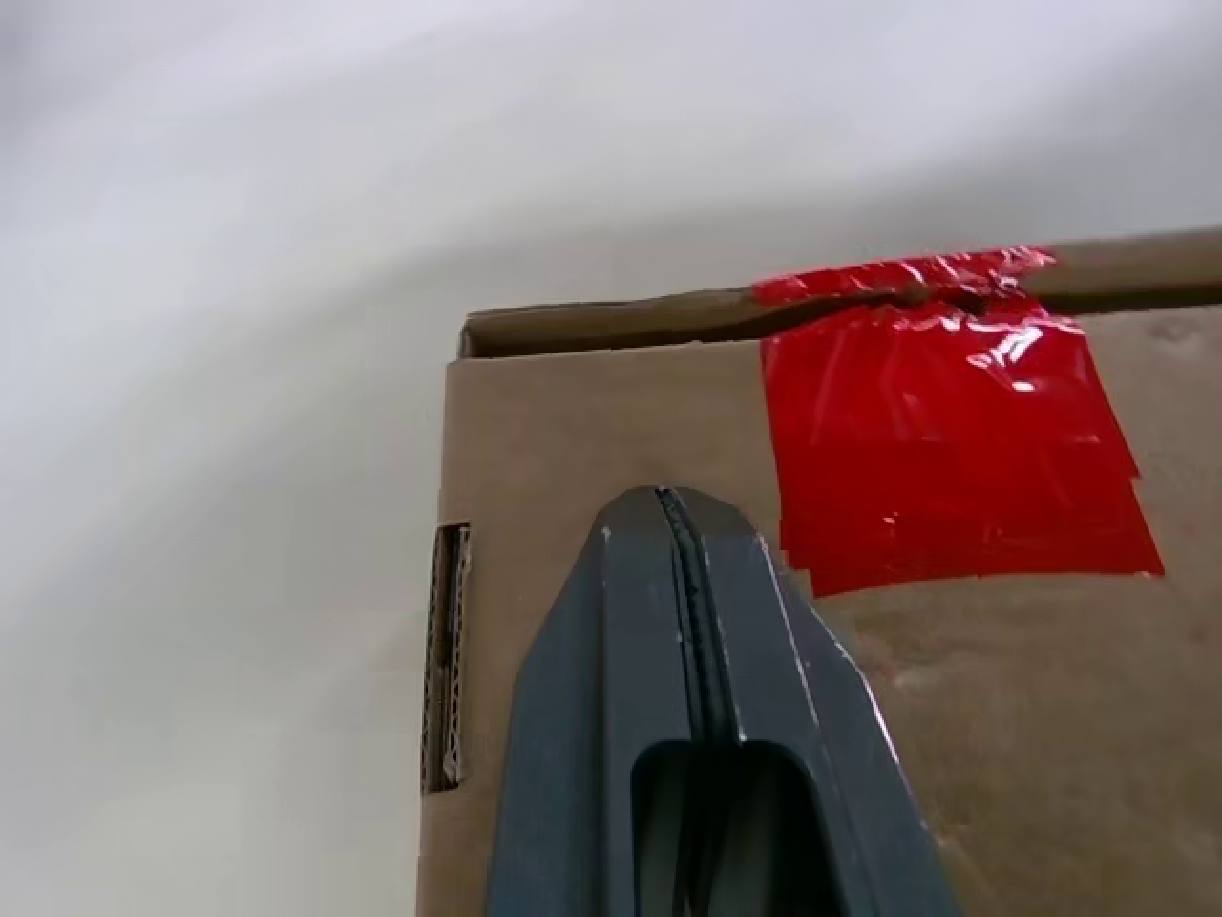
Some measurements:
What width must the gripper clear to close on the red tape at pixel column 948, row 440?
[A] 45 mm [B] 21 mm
A
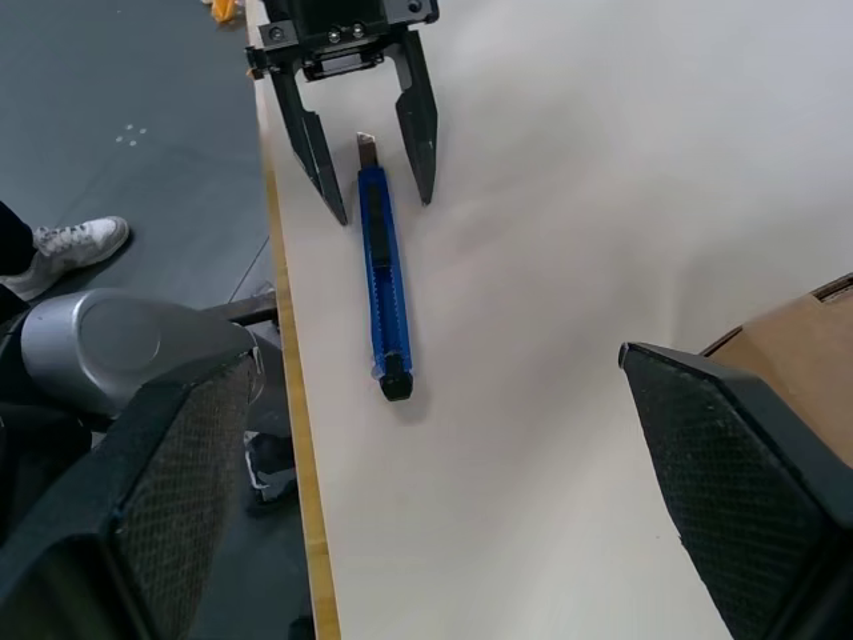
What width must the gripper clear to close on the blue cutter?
14 mm
